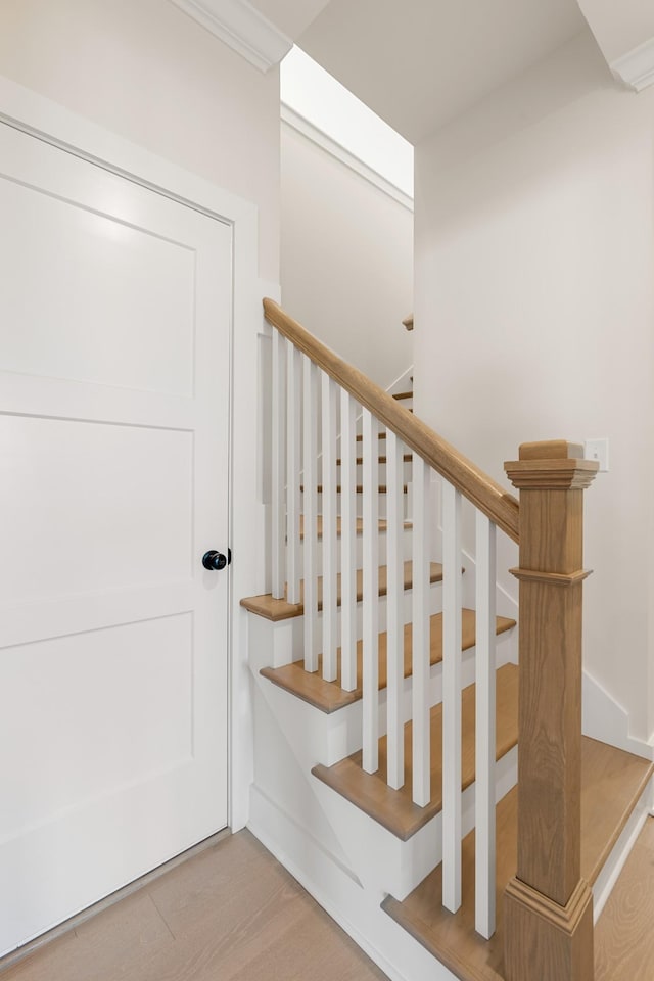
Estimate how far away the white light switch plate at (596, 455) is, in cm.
166.9
